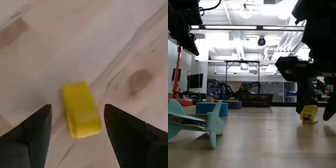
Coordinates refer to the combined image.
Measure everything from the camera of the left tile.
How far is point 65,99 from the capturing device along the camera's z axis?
0.111 m

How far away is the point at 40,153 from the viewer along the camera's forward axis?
74mm

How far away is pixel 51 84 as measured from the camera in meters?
0.122

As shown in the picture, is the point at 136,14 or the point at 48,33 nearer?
the point at 48,33

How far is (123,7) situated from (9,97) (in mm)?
139

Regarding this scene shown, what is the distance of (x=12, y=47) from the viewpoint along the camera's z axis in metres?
0.118

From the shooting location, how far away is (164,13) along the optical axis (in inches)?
6.68

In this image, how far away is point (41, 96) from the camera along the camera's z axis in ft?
0.387

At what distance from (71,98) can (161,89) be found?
0.092 m

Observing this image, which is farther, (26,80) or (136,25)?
(136,25)

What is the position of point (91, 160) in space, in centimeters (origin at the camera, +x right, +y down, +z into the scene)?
(0.6, 6.0, 12.0)

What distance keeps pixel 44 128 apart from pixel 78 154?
0.052 meters

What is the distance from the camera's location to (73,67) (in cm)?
13.0

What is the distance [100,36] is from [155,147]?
0.109 m

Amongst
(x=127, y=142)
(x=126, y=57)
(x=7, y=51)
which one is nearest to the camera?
(x=127, y=142)

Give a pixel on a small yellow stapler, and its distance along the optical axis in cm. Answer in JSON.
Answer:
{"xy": [80, 110], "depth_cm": 10.5}

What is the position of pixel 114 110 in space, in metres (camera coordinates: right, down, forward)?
(0.018, 0.016, 0.097)

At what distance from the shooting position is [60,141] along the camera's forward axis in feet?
0.379
